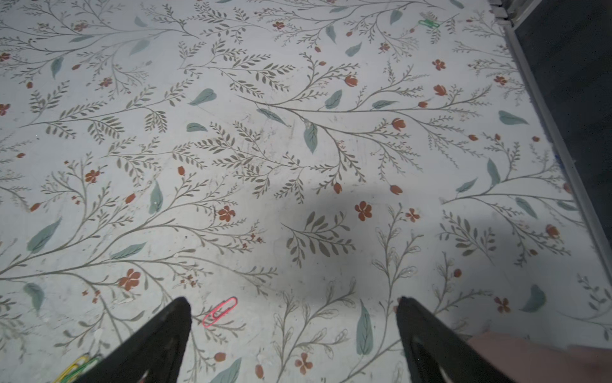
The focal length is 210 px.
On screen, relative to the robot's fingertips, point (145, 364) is lower.
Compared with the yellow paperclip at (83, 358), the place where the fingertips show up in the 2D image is higher.
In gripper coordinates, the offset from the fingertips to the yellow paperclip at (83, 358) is 15.8 centimeters left, 8.8 centimeters down and 2.5 centimeters forward.
